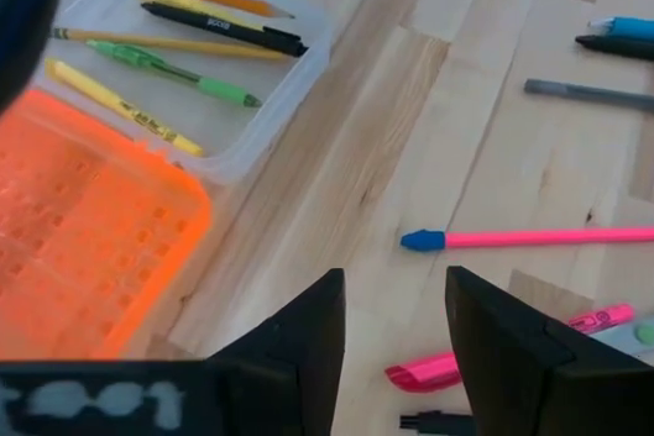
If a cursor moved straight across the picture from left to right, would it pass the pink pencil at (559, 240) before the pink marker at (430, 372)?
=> no
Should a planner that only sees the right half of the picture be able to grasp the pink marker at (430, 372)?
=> yes
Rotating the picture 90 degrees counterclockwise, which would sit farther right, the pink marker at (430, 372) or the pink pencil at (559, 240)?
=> the pink marker
